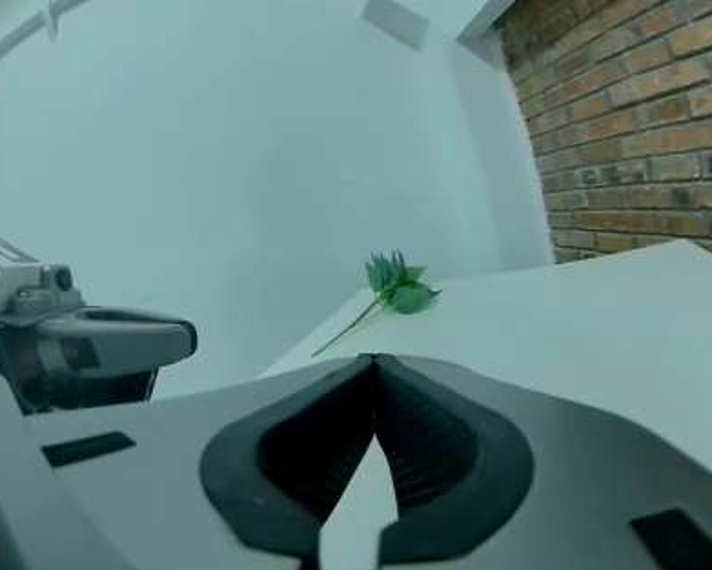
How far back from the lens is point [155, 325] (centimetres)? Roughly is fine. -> 17 centimetres
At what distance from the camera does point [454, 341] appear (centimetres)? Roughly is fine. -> 42 centimetres
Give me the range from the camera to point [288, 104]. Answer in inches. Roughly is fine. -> 28 inches
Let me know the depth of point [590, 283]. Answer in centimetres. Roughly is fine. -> 40 centimetres
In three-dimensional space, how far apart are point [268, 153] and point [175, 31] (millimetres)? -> 584 millimetres
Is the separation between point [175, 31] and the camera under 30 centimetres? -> no
